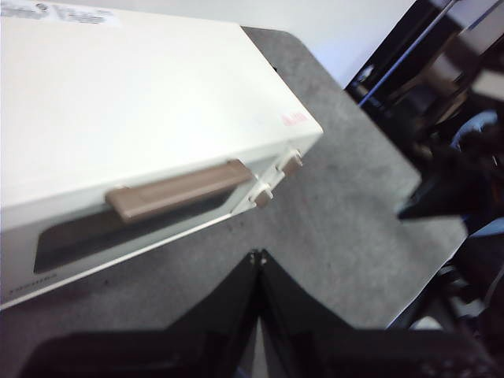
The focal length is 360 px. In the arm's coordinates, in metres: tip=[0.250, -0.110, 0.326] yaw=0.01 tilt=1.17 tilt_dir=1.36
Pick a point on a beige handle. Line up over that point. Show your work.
Beige handle: pixel (135, 204)
Where the gripper would land: (165, 372)
Offset right in the picture ~ -0.042 m
Offset up in the picture ~ 0.108 m
Picture right, in the arm's axes = (cos(yaw), sin(yaw)) = (cos(0.01), sin(0.01)) = (1.000, 0.010)
Picture up, in the arm's axes = (-sin(yaw), cos(yaw)) = (-0.010, 1.000)
Move = offset right * picture right + offset up * picture up = -0.042 * (1.000, 0.010) + 0.108 * (-0.010, 1.000) = (-0.043, 0.108) m
Target = tip + move = (0.250, -0.110) + (-0.043, 0.108) = (0.207, -0.002) m
Length of the move = sqrt((-0.043)**2 + 0.108**2) = 0.116 m
Lined up already (within 0.02 m)? 0.116 >= 0.02, so no
